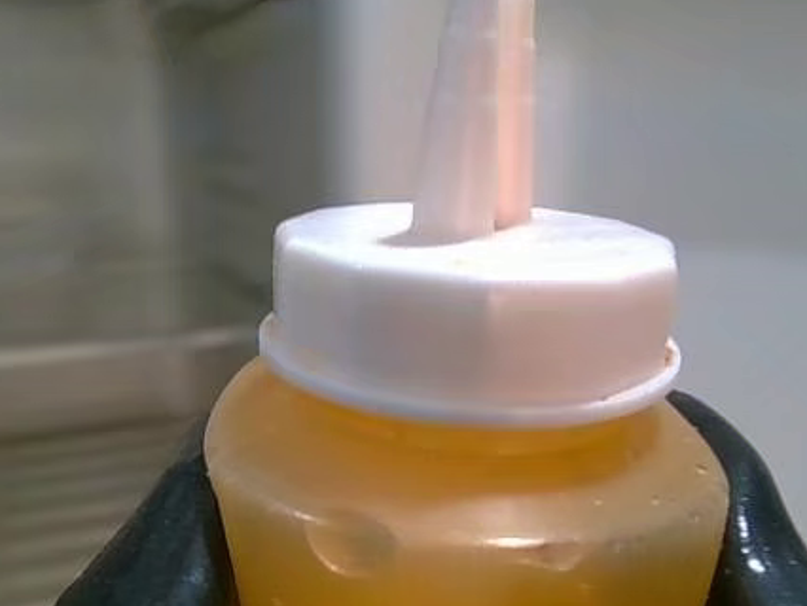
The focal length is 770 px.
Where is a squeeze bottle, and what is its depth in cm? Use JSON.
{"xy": [466, 491], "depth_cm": 5.8}
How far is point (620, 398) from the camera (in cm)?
6.1
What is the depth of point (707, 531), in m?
0.062
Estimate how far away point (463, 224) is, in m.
0.063
